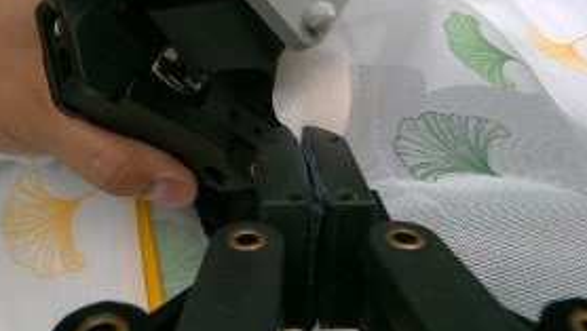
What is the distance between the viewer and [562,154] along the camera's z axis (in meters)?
0.260

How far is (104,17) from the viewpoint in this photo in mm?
108

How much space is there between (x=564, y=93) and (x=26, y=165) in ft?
1.082

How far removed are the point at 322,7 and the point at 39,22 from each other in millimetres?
82

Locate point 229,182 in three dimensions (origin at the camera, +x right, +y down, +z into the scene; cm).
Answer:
(-2.1, 0.5, 14.6)

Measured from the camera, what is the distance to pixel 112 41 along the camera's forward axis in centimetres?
11.0

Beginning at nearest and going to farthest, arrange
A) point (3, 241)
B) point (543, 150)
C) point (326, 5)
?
point (326, 5) < point (3, 241) < point (543, 150)

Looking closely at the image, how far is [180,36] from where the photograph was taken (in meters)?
0.106

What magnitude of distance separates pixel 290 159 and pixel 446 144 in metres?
0.165

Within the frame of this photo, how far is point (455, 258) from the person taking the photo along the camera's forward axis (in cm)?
6.9

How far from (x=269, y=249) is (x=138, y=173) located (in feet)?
0.257

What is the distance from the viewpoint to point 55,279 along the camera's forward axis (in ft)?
0.603

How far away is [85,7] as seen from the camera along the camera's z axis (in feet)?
0.347

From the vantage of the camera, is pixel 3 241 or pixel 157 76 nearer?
pixel 157 76

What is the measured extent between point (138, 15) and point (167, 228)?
0.115m

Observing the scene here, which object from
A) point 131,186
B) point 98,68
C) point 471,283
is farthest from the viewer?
point 131,186

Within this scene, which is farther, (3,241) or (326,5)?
(3,241)

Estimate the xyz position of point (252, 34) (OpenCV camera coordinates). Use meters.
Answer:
(-0.009, -0.029, 0.099)

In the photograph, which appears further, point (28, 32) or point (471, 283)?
point (28, 32)

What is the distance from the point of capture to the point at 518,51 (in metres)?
0.325

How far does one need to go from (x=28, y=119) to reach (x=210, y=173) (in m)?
0.057

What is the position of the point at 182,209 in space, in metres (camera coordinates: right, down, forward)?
(-0.051, 0.020, 0.211)

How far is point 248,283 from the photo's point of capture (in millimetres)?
63
